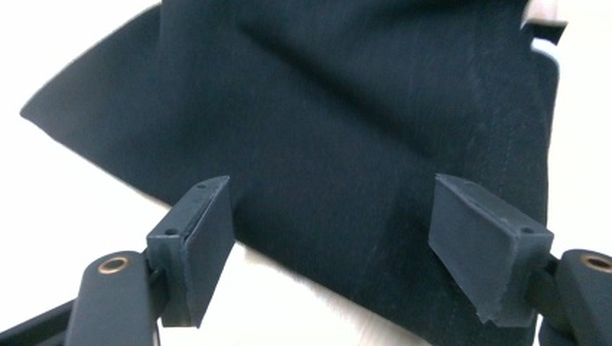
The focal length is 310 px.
If you measured from the camera, would pixel [334, 277] or the cloth at [347, 144] be closer?
pixel [334, 277]
Is pixel [237, 157] less than 30 centimeters away from where the picture was taken? (yes/no)
yes
what is distance of pixel [223, 65] to the camera
around 16.1 centimeters
